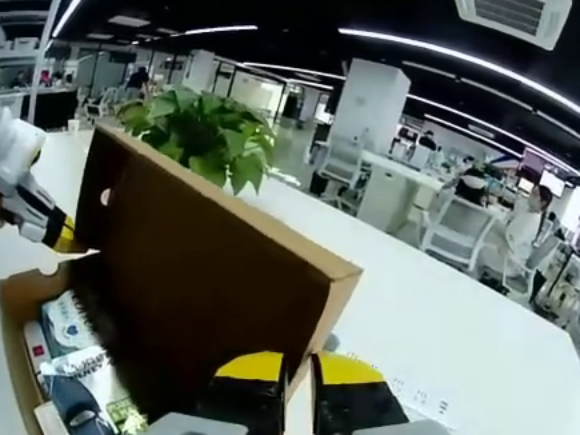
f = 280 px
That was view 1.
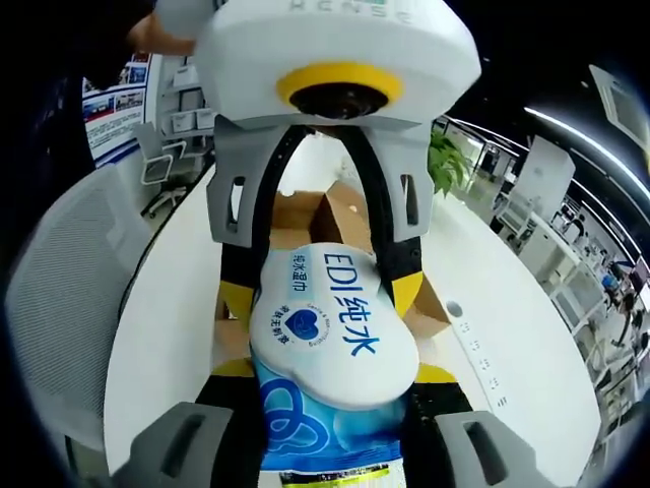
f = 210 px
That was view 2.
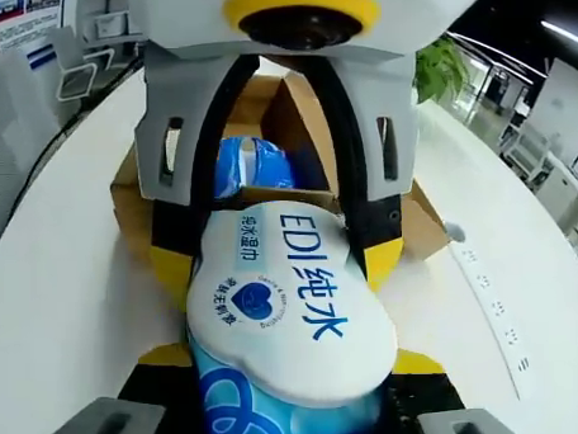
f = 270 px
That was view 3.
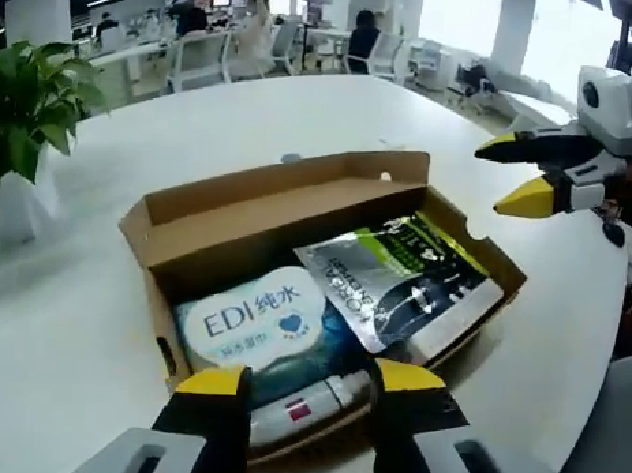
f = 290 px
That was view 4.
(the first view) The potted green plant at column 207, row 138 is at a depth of 2 feet.
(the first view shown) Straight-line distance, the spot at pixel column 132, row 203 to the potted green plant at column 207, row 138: 1 foot.
